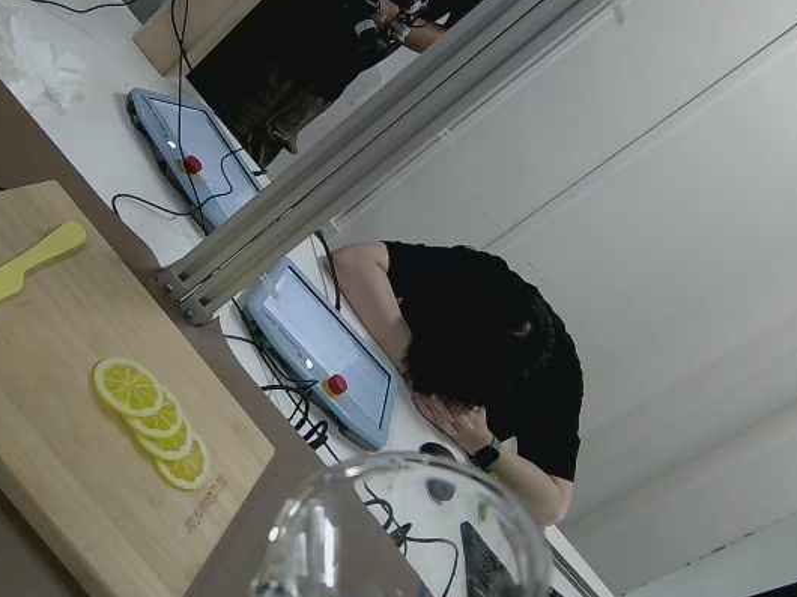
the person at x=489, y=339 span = 0.6 metres
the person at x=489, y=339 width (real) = 0.3 metres
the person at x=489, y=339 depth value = 1.3 metres
